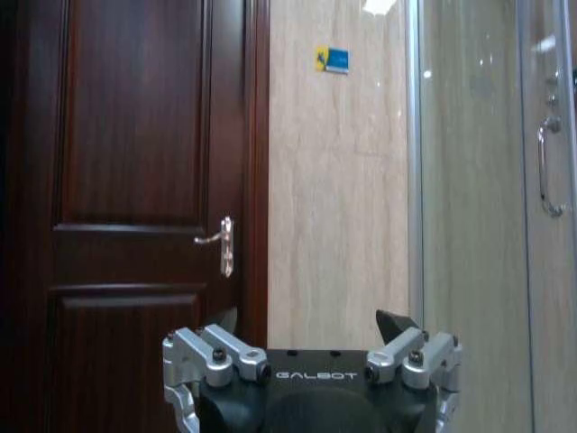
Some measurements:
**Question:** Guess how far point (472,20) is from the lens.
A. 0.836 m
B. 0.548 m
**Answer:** A.

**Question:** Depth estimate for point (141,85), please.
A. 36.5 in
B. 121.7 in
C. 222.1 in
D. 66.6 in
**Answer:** A.

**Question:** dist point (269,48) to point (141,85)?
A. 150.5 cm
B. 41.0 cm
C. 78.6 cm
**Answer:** B.

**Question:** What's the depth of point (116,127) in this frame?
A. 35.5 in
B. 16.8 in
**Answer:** A.

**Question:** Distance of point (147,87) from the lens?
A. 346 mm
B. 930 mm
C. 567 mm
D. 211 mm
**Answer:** B.

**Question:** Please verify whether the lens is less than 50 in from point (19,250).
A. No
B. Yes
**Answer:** B.

